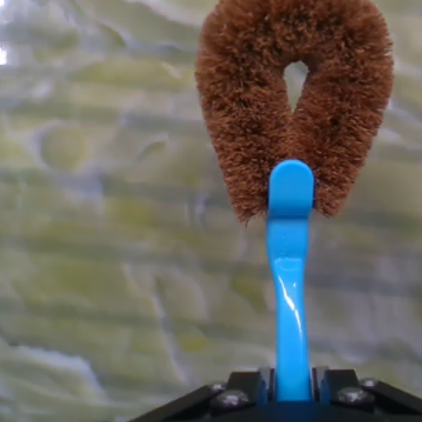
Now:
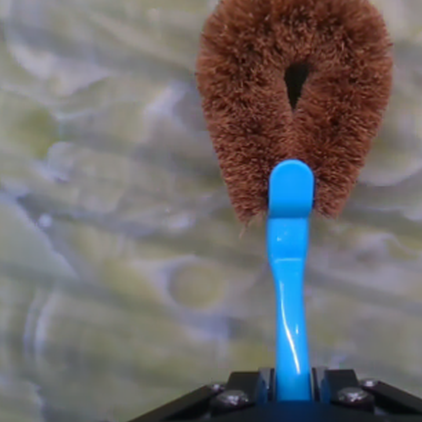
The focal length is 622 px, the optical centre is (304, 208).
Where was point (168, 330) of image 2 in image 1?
[50, 194]
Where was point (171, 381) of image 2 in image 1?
[61, 244]
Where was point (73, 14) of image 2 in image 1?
out of view
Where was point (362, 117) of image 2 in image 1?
moved
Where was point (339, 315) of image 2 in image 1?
[196, 153]
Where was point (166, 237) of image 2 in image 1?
[34, 106]
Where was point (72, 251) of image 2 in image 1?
out of view
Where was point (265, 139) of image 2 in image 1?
moved
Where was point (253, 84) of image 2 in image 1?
moved
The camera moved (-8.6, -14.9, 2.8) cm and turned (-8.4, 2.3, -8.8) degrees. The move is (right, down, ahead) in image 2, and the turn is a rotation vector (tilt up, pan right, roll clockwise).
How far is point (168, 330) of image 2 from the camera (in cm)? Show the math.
In image 1: (50, 194)
Lens distortion: small
Corrected for the turn = (50, 194) rotated by (8.4, -2.3, 8.8) degrees = (28, 59)
Disparity in y = 59 - 330 = -271 px
Pixels from centre = 59 - 208 = -149 px
Depth = (focal length × move down - pixels from centre × move ahead) / disparity = (622 × (-14.9) - (-149) × 2.8) / (-271) = (-9267.8 - (-417.2)) / (-271) = -8850.6 / (-271) = 32.7 cm
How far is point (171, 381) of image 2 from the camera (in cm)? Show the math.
In image 1: (61, 244)
Lens distortion: small
Corrected for the turn = (61, 244) rotated by (8.4, -2.3, 8.8) degrees = (34, 112)
Disparity in y = 112 - 381 = -269 px
Pixels from centre = 112 - 208 = -96 px
Depth = (focal length × move down - pixels from centre × move ahead) / disparity = (622 × (-14.9) - (-96) × 2.8) / (-269) = (-9267.8 - (-268.8)) / (-269) = -8999 / (-269) = 33.5 cm
